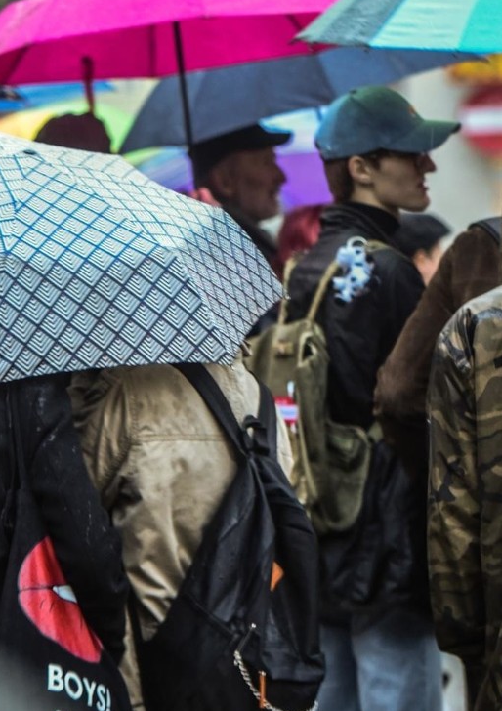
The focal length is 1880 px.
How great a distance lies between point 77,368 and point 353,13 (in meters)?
1.51

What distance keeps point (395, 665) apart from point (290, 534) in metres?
1.34

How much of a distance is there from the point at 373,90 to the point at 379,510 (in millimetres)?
1166

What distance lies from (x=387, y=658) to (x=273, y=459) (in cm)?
128

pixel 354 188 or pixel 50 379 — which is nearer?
pixel 50 379

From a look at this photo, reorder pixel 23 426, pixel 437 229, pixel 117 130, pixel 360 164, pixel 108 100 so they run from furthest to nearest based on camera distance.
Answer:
pixel 108 100 > pixel 117 130 > pixel 437 229 > pixel 360 164 > pixel 23 426

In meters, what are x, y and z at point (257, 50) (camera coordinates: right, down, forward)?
(0.02, -1.07, 6.56)

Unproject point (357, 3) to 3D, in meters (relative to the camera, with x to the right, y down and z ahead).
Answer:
(0.25, -0.84, 4.42)

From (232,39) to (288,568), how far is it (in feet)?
11.1

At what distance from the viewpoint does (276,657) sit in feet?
11.3

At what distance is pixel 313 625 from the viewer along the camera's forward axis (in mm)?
3546

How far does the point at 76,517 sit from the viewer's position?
10.7 ft

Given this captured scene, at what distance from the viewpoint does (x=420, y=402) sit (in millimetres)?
4355

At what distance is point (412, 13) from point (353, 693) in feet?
6.11

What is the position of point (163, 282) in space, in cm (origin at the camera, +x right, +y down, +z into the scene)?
(-16, -13, 337)

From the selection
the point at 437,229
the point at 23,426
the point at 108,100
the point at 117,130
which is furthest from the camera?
the point at 108,100

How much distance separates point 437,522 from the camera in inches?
142

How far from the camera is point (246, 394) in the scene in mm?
3670

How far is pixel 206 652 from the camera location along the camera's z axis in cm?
340

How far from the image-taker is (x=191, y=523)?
348 cm

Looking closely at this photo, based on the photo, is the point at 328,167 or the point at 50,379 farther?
the point at 328,167

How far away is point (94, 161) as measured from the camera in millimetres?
3707

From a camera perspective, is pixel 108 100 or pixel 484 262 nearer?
pixel 484 262
